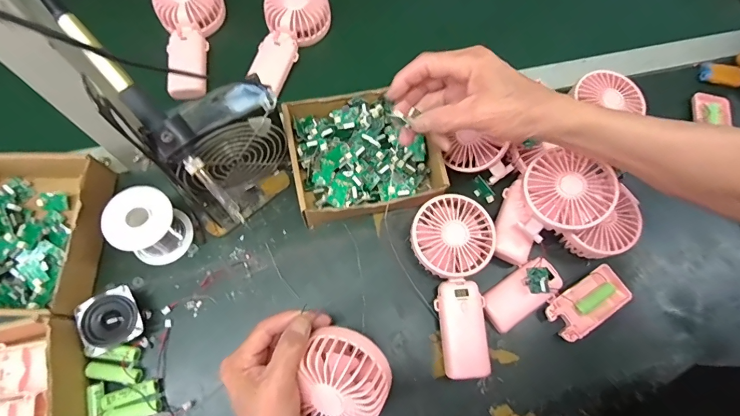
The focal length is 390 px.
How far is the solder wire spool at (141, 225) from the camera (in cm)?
41.2
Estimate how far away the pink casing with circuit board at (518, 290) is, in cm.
42.3
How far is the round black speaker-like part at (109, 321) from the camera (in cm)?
40.2
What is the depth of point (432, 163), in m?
0.44
